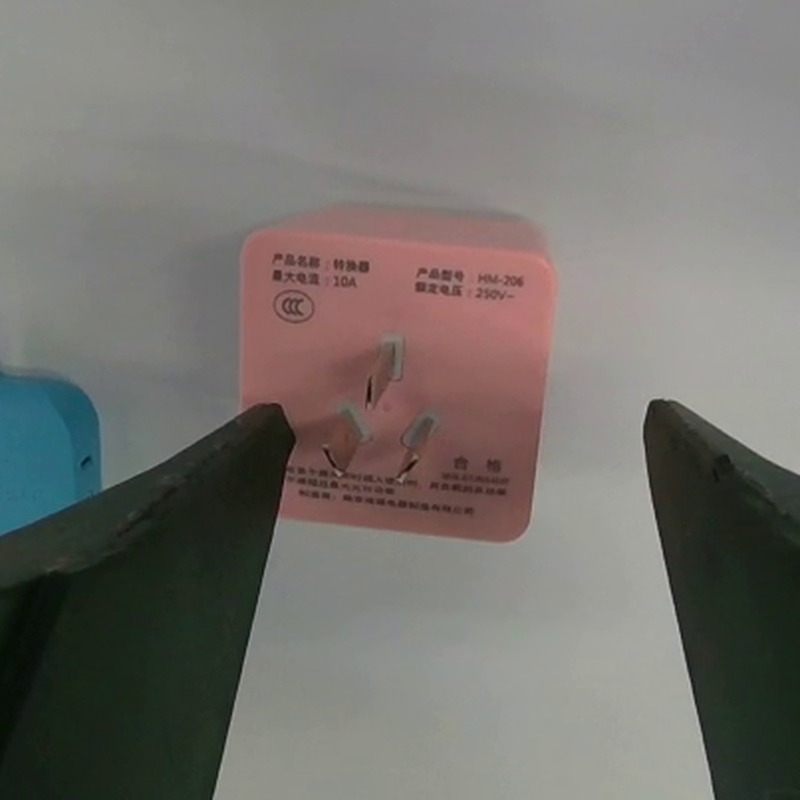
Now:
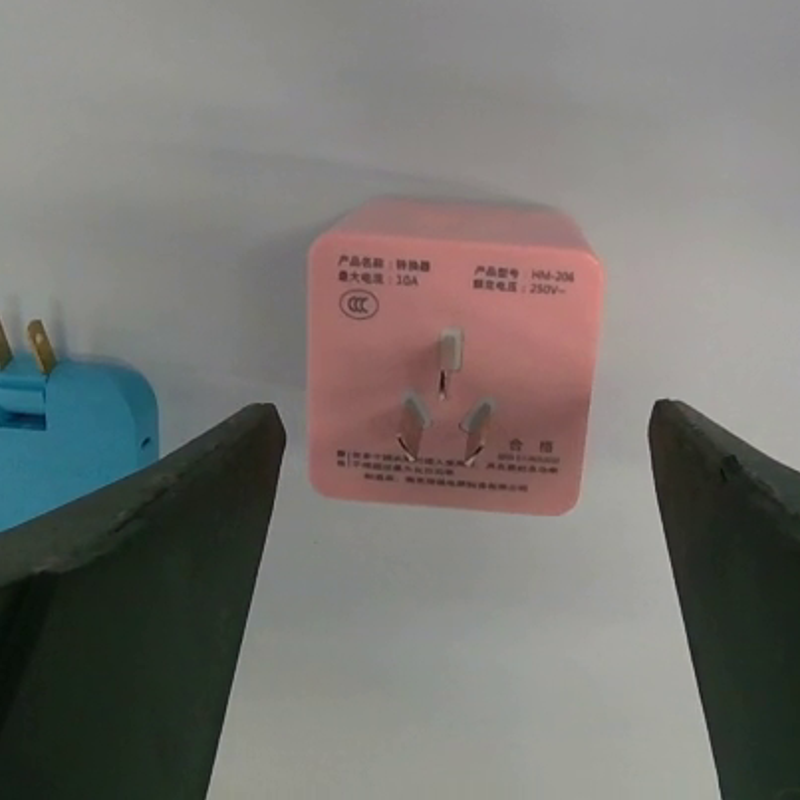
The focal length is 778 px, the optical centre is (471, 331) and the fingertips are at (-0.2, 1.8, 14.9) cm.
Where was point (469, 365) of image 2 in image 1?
[410, 375]
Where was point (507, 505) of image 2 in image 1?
[452, 528]
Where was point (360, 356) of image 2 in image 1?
[294, 362]
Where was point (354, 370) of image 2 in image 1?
[288, 377]
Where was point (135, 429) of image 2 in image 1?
[73, 448]
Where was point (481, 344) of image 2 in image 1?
[424, 351]
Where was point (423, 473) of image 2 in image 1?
[362, 491]
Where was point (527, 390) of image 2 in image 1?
[473, 402]
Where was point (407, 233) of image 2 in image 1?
[347, 232]
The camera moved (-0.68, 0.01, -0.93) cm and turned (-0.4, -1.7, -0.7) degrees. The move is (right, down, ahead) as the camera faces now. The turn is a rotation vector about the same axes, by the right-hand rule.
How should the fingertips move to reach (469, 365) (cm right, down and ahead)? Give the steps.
Match in image 1: (410, 375)
Lens distortion: small
Corrected for the turn = (410, 375) rotated by (0.4, 1.7, 0.7) degrees = (433, 369)
Disparity in x = 433 - 469 = -36 px
Pixels from centre = 433 - 471 = -38 px
Depth = (focal length · move right - pixels from centre · move ahead) / disparity = (778 · (-0.68) - (-38) · (-0.93)) / (-36) = (-529.04 - 35.34) / (-36) = -564.38 / (-36) = 15.7 cm
Right of the camera = (x - centre x) · depth / focal length = (469 - 471) · 15.7 / 778 = 0.0 cm
Down from the camera = (y - centre y) · depth / focal length = (365 - 331) · 15.7 / 778 = 0.7 cm
Offset = (right, down, depth) - fingertips = (0.0, 0.7, 15.7) - (-0.2, 1.8, 14.9) = (0.2, -1.1, 0.8) cm
Would closing now pinch that exact spot? maybe
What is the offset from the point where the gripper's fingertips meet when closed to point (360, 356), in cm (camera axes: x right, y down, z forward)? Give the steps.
Match in image 1: (294, 362)
Lens distortion: small
Corrected for the turn = (294, 362) rotated by (0.4, 1.7, 0.7) degrees = (318, 354)
Disparity in x = 318 - 360 = -42 px
Pixels from centre = 318 - 471 = -153 px
Depth = (focal length · move right - pixels from centre · move ahead) / disparity = (778 · (-0.68) - (-153) · (-0.93)) / (-42) = (-529.04 - 142.29) / (-42) = -671.33 / (-42) = 16.0 cm
Right of the camera = (x - centre x) · depth / focal length = (360 - 471) · 16.0 / 778 = -2.3 cm
Down from the camera = (y - centre y) · depth / focal length = (356 - 331) · 16.0 / 778 = 0.5 cm
Offset = (right, down, depth) - fingertips = (-2.3, 0.5, 16.0) - (-0.2, 1.8, 14.9) = (-2.1, -1.3, 1.1) cm
Would closing now pinch that exact spot? no
